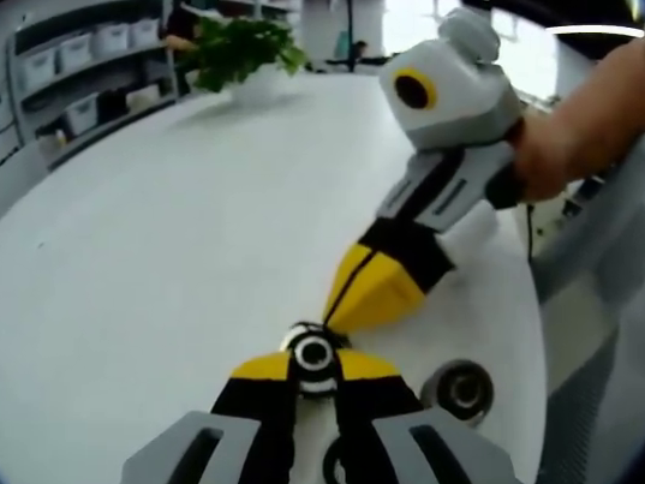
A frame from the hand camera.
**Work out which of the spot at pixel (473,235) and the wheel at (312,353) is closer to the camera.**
That would be the wheel at (312,353).

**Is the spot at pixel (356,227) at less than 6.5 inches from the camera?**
no

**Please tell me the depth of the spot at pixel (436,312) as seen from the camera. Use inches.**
About 6 inches from the camera.

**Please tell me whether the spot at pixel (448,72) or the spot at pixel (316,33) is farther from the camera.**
The spot at pixel (316,33) is deeper.

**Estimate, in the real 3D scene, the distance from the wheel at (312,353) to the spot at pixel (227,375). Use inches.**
About 2 inches, straight-line.

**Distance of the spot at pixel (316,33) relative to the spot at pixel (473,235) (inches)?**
Roughly 205 inches.

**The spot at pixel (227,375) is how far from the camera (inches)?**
About 5 inches.

